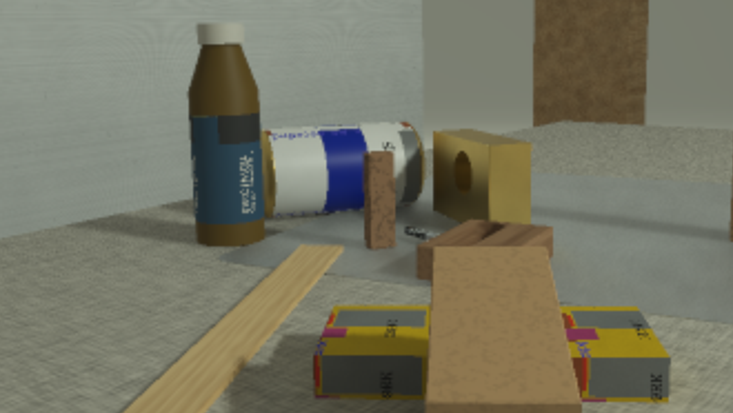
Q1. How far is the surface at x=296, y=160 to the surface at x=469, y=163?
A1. 125 mm.

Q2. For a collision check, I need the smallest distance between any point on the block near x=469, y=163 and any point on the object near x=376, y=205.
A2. 67 mm.

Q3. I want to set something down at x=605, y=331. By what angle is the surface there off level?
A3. 0°.

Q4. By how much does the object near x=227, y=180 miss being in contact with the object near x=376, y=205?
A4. 73 mm.

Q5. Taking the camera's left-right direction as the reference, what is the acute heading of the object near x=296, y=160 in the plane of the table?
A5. 19°.

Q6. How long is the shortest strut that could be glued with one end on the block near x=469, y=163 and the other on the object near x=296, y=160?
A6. 6 mm.

